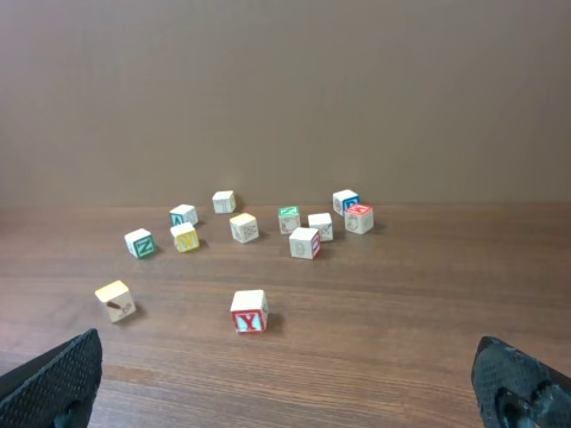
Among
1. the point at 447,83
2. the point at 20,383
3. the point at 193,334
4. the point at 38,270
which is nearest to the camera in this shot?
the point at 20,383

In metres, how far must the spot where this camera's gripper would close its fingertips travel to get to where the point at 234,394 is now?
0.257

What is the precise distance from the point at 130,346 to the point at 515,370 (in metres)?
0.388

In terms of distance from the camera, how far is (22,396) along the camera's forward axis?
6.8 centimetres

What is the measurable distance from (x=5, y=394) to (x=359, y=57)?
21.80 inches

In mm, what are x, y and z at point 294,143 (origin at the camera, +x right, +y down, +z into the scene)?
(15, -113, 619)

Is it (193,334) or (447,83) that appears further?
(447,83)

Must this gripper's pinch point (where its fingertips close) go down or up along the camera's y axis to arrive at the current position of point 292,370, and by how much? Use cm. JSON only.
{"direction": "down", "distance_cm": 10.2}

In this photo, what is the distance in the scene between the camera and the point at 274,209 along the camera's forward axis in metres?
0.655

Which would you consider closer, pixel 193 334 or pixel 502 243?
pixel 193 334

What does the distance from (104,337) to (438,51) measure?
1.757 feet

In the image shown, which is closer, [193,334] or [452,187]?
[193,334]

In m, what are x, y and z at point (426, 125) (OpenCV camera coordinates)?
(0.204, -0.128, 0.555)

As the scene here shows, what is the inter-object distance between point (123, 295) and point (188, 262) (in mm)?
118

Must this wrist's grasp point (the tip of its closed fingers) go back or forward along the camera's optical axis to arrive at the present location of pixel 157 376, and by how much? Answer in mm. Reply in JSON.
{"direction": "forward", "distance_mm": 254}

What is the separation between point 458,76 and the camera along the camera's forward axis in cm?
51.5

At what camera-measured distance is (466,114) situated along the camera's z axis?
534mm

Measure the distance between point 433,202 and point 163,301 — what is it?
1.388 ft

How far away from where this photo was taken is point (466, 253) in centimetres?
46.3

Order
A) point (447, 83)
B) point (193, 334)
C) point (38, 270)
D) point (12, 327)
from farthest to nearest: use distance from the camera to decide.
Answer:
1. point (38, 270)
2. point (447, 83)
3. point (12, 327)
4. point (193, 334)

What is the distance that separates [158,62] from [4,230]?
0.454 meters

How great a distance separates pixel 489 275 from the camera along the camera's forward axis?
0.421 meters

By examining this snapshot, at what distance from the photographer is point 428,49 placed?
51.0 cm

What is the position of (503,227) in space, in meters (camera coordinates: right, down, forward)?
(0.289, 0.018, 0.506)

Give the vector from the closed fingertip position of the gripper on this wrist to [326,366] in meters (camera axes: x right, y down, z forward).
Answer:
(0.035, 0.098, 0.239)

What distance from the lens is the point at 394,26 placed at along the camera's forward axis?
0.507m

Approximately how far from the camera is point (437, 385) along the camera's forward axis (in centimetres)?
30.2
